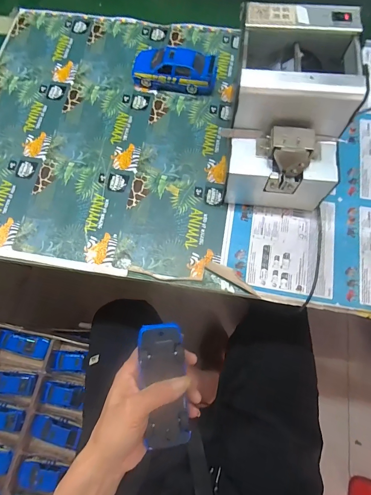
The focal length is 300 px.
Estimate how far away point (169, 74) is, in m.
0.435
